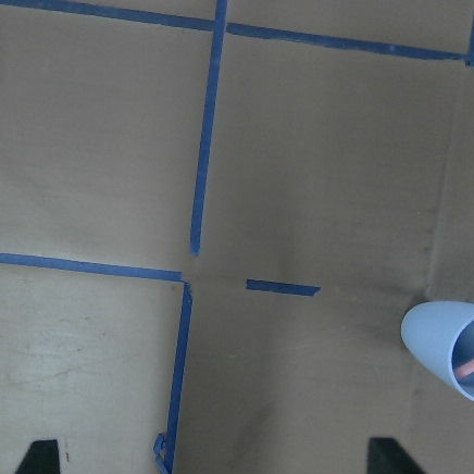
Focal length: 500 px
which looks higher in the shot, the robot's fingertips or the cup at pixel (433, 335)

The cup at pixel (433, 335) is higher in the shot.

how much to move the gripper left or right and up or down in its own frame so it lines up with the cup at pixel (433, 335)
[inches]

Move the gripper 8.2 in to the right and 1.3 in down.

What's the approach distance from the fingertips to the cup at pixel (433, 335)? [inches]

Still 10.7 in.

